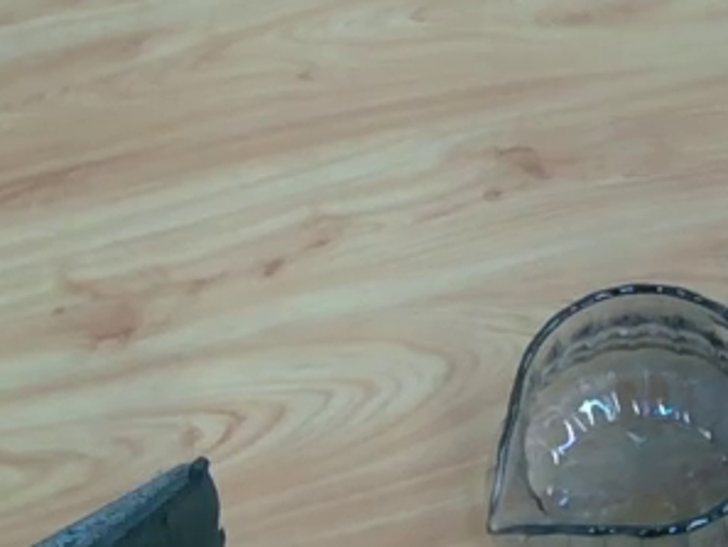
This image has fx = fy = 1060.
Looking through the camera, the point at x=62, y=3 is about 55.8 cm away.
The image puts the point at x=545, y=202 at a depth of 43.9 cm.
The distance from the camera to the point at x=11, y=489 comes out to 43.1 cm.
Along the camera's viewing axis, the point at x=241, y=342 is 44.0 cm out.
Of the point at x=167, y=545 and the point at x=268, y=540, the one in front from the camera's view is the point at x=167, y=545.
Seen from the camera, the point at x=432, y=116 lies at a depth of 47.4 cm.
The vector from the point at x=62, y=3 to the point at x=432, y=116 has a length of 20.3 cm.
The straight-line distance between the point at x=545, y=202 and the point at x=11, y=489 is 24.0 cm.
